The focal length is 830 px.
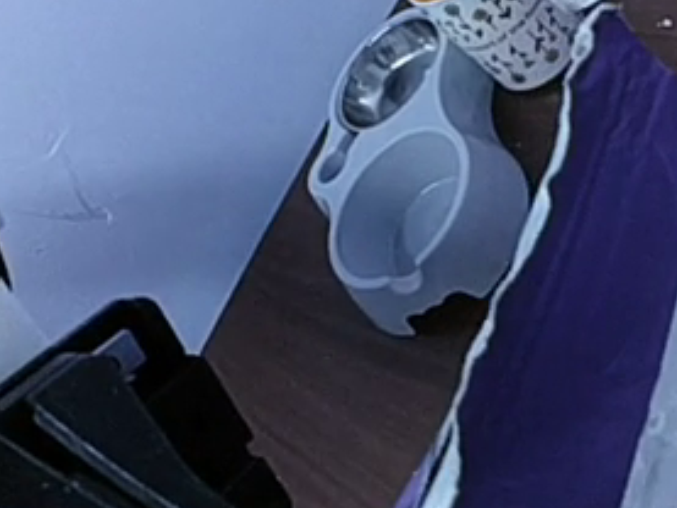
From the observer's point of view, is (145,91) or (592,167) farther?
(145,91)

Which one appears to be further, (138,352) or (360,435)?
(360,435)

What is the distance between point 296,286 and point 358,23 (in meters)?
0.33

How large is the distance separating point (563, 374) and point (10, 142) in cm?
69.5

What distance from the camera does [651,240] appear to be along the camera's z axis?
0.14 m

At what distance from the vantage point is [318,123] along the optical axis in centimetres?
88.6

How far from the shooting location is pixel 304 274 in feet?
2.41

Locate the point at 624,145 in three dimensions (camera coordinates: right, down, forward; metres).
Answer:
(0.048, -0.018, 0.133)

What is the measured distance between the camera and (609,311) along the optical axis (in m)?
0.13

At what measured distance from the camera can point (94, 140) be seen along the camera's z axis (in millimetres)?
764

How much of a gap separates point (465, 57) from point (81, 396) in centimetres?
53.6

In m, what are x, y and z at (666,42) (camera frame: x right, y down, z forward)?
(0.228, -0.147, 0.536)

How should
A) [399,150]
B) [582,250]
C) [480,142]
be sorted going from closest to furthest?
1. [582,250]
2. [480,142]
3. [399,150]

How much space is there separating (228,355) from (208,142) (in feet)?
0.70

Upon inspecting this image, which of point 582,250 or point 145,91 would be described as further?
point 145,91

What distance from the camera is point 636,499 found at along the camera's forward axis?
13.1cm

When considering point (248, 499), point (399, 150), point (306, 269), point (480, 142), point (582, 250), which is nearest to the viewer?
point (582, 250)

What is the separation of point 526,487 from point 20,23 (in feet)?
2.31

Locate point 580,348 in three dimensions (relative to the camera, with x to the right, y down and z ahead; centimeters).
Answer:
(3.9, 1.5, 12.9)

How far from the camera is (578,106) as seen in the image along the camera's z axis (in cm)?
12.8

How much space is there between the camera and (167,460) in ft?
0.47

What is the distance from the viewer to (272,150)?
33.99 inches

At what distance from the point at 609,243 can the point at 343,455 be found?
0.49m
